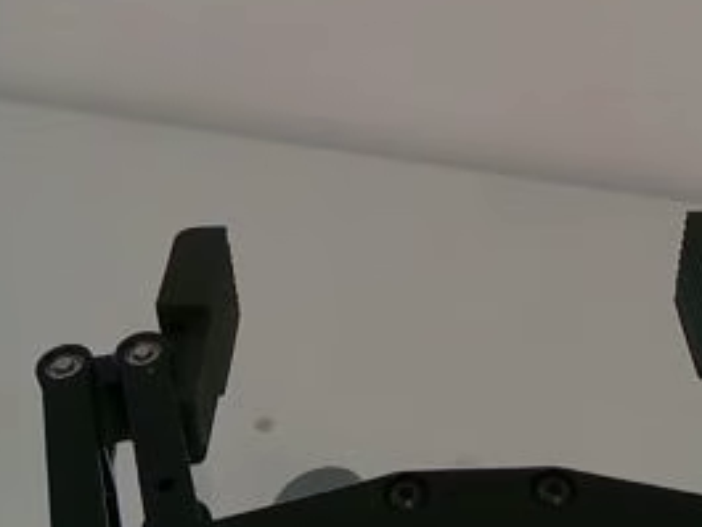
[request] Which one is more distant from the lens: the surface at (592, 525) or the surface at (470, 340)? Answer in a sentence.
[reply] The surface at (470, 340), it's more distant.
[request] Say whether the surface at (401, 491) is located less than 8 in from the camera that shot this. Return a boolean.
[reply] true
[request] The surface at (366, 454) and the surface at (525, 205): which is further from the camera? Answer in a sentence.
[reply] I think the surface at (525, 205).
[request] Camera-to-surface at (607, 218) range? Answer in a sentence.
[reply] I'd estimate 18.6 in.
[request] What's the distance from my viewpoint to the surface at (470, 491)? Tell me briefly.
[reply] About 4.7 in.
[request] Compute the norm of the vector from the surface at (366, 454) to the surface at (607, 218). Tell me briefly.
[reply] About 7.0 in.
